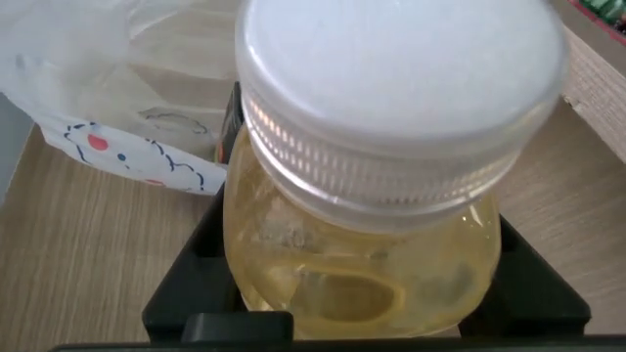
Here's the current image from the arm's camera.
<question>Range to the spot at (519, 314)?</question>
<answer>6.5 cm</answer>
<question>Along the camera's viewing axis, how much farther is the spot at (171, 223) than the spot at (549, 310)?</question>
<answer>21.8 cm</answer>
<question>Checking: how far is the spot at (14, 278) from my camera right now?</question>
<answer>21.2 cm</answer>
<question>Tell me how far into the scene the spot at (192, 172) sits, measured from the camera.</question>
<answer>23.8 cm</answer>
<question>What is the Euclidean distance between the spot at (171, 223) and the spot at (567, 185)?</question>
<answer>38.7 cm</answer>
